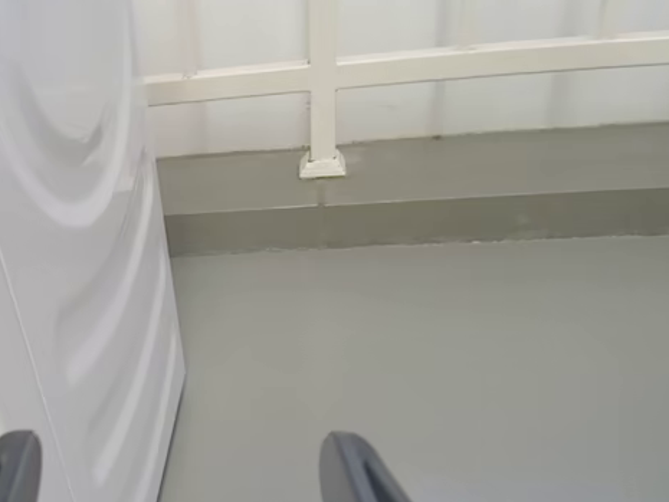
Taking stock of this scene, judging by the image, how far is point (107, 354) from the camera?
48.8 cm

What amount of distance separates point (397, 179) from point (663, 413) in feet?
1.645

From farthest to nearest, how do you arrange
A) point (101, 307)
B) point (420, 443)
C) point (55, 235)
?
point (420, 443) > point (101, 307) > point (55, 235)

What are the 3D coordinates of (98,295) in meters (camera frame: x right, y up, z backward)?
(-0.159, -0.029, -0.473)

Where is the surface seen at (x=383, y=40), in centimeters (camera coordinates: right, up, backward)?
(6.3, 29.8, -111.5)

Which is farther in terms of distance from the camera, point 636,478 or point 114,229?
point 636,478

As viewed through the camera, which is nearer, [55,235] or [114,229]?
[55,235]

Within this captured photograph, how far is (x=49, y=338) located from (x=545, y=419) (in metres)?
0.541

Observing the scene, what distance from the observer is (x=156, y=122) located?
1158mm

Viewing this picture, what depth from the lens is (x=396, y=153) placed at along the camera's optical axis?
3.978 ft

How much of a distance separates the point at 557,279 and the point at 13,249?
798 millimetres

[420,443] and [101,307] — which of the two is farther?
[420,443]

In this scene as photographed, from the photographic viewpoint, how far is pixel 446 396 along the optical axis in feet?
2.609

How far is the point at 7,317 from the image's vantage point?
0.327m

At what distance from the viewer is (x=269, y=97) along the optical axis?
1143 millimetres

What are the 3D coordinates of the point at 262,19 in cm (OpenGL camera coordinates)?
(-10.6, 33.2, -108.1)

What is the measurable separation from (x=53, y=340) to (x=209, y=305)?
1.895 feet

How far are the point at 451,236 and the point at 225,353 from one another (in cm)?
39.3

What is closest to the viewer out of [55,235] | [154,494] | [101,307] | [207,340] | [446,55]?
[55,235]

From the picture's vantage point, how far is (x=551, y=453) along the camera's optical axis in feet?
2.357

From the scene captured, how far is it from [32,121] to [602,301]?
76.6cm

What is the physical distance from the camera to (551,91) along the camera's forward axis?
49.29 inches

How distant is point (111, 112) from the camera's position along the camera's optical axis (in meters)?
0.530
